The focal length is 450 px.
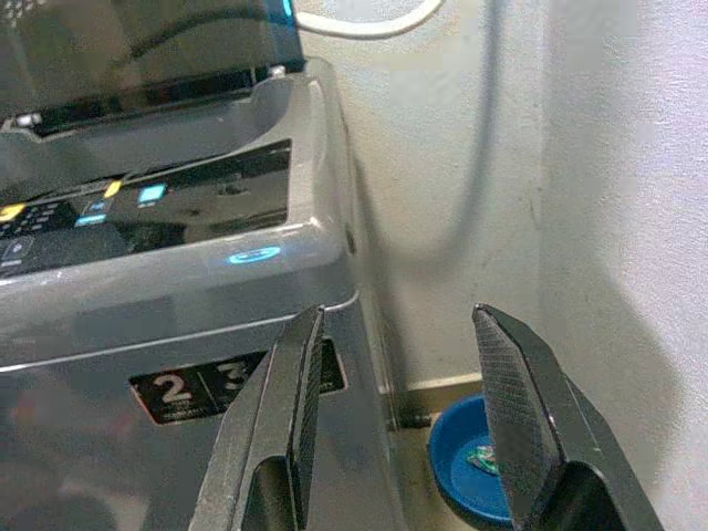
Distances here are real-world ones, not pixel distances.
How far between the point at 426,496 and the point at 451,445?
0.365 ft

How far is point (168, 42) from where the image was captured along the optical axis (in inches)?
21.50

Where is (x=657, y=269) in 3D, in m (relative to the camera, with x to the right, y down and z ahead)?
(0.340, 0.011, 0.499)

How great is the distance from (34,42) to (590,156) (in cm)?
72.1

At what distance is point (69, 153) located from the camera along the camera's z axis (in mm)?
581

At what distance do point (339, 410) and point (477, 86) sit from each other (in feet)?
1.897

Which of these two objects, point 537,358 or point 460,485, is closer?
point 537,358

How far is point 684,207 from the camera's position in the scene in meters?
0.441

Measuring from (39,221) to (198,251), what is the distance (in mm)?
133

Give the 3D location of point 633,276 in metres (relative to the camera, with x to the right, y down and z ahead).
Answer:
(0.345, 0.020, 0.550)

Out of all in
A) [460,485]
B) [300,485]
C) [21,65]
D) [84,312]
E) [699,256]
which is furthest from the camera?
[460,485]

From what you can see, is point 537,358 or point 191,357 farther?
point 191,357

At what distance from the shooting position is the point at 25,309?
0.873 ft

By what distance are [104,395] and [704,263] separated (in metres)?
0.525

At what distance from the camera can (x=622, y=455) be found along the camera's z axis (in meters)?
0.069

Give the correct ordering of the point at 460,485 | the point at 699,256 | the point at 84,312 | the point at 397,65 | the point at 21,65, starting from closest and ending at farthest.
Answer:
the point at 84,312
the point at 699,256
the point at 21,65
the point at 397,65
the point at 460,485

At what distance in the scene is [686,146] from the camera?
16.81 inches

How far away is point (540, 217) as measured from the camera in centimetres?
81.2

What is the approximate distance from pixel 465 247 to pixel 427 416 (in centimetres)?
44.1

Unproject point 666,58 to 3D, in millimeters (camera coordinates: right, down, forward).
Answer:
(305, -196, 435)

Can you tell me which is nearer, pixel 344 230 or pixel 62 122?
pixel 344 230

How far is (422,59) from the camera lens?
2.225ft

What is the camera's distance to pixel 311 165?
0.990 feet
